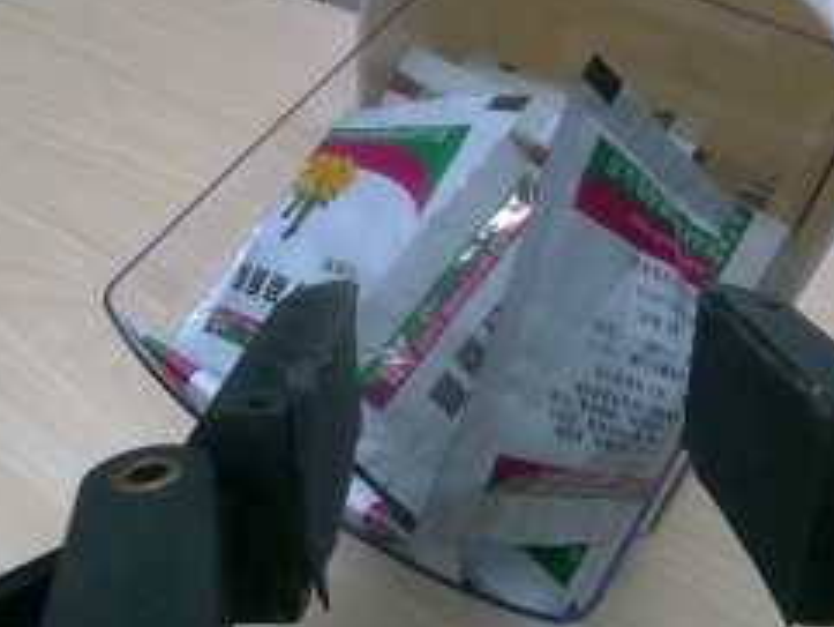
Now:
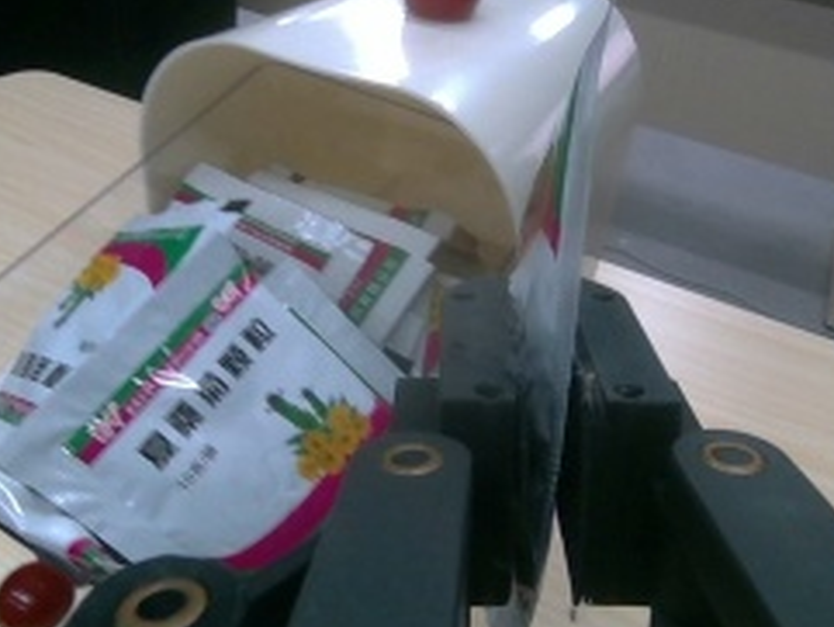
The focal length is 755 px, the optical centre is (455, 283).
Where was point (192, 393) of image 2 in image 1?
[482, 329]
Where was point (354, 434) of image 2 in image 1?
hidden
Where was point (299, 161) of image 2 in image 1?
[505, 46]
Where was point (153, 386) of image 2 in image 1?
[443, 319]
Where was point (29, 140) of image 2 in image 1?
[154, 18]
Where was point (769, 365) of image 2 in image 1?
out of view
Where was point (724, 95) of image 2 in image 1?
out of view
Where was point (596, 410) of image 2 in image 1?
on the gripper
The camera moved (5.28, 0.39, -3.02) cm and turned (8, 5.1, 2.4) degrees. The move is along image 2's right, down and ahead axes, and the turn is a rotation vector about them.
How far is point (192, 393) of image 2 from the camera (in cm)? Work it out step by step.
In image 1: (482, 329)
Lens distortion: small
Corrected for the turn = (482, 329) rotated by (-8, -5.1, -2.4) degrees = (419, 437)
Shift in x = 419 - 192 = 227 px
Pixels from centre = 419 - 455 = -36 px
Depth = (focal length × move right - pixels from centre × move ahead) / shift = (755 × 5.28 - (-36) × (-3.02)) / 227 = (3986.4 - 108.72) / 227 = 3877.68 / 227 = 17.1 cm
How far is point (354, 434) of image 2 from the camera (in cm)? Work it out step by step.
In image 1: hidden, so can't triangulate
Depth ≈ 19.2 cm
